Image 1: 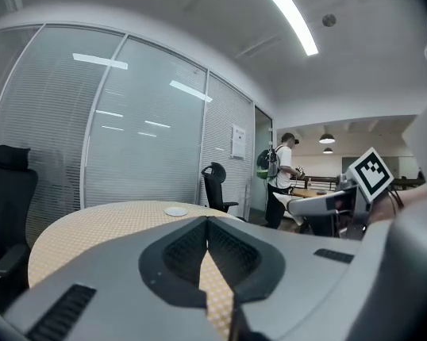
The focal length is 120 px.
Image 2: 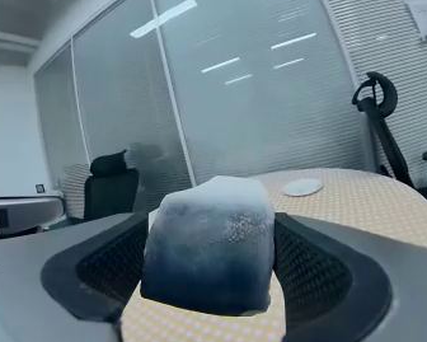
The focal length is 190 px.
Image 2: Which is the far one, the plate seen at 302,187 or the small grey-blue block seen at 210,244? the plate
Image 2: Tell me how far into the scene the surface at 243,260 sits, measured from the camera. 0.09 m
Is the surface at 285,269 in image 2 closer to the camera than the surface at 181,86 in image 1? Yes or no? yes
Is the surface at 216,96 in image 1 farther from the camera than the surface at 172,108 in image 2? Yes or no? yes
